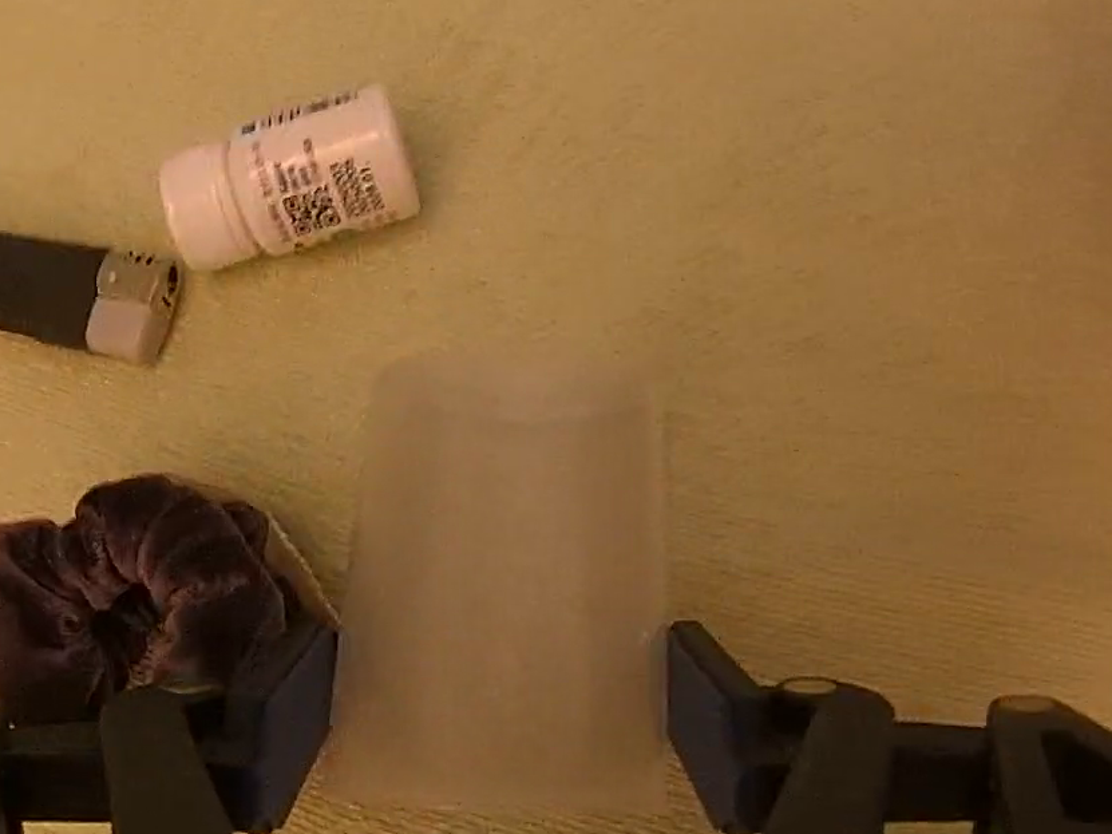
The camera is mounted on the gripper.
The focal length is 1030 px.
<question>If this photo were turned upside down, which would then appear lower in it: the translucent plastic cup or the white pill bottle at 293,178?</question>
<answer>the white pill bottle</answer>
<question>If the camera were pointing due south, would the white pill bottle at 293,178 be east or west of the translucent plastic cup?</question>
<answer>east</answer>
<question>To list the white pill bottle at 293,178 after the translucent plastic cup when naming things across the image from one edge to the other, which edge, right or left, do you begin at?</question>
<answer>right</answer>
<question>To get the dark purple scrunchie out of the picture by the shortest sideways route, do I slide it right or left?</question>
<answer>left</answer>
